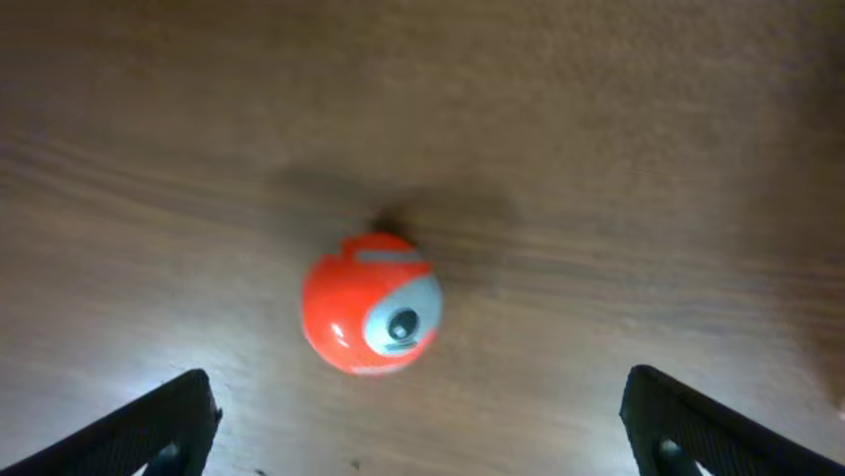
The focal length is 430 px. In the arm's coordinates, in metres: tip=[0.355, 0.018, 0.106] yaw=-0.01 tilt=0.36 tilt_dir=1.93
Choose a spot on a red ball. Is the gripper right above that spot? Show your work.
Red ball: pixel (374, 296)
Where the gripper would land: (453, 278)
Gap right in the picture ≈ -0.025 m
Gap up in the picture ≈ 0.004 m
Picture right, in the arm's axes = (cos(yaw), sin(yaw)) = (cos(-0.01), sin(-0.01)) = (1.000, -0.010)
Picture up, in the arm's axes = (-sin(yaw), cos(yaw)) = (0.010, 1.000)
Move = gap right * picture right + gap up * picture up = -0.025 * (1.000, -0.010) + 0.004 * (0.010, 1.000) = (-0.025, 0.004) m
New position = tip + move = (0.355, 0.018) + (-0.025, 0.004) = (0.330, 0.022) m
Distance to move = sqrt((-0.025)^2 + 0.004^2) = 0.025 m
Lined up (within 0.02 m)? 0.025 >= 0.02, so no
